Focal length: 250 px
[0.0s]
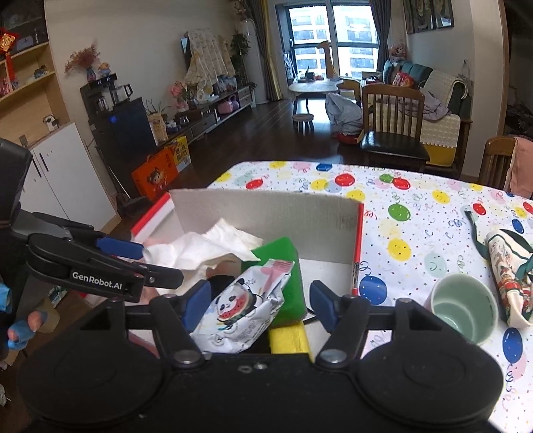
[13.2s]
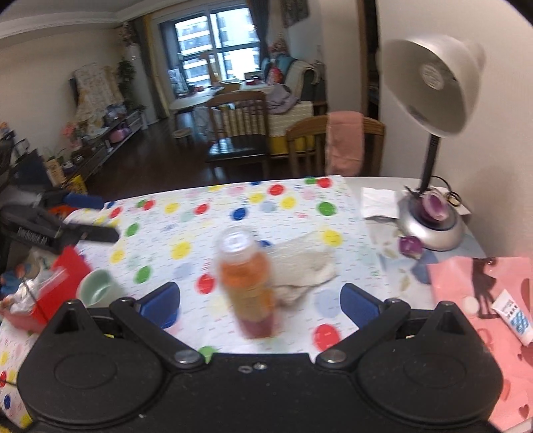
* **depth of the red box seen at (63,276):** 1.3 feet
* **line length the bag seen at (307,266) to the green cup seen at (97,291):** 1.3 feet
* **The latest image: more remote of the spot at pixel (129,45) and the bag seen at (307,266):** The spot at pixel (129,45)
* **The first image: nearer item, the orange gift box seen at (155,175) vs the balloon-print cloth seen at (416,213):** The balloon-print cloth
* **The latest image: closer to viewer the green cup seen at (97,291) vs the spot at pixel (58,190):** The spot at pixel (58,190)
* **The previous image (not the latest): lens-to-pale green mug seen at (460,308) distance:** 0.7 feet
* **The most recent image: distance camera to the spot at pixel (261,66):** 12.2 feet
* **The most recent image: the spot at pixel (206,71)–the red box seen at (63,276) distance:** 16.0 feet
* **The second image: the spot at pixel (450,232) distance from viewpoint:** 1.3 feet
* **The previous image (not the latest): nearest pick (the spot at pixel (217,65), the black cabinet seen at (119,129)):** The black cabinet seen at (119,129)
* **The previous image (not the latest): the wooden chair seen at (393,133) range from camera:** 4.8 feet
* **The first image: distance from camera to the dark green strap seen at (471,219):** 1.1 feet
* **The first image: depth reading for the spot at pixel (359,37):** 10.7 feet
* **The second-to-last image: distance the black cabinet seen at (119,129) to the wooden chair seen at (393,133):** 6.9 feet
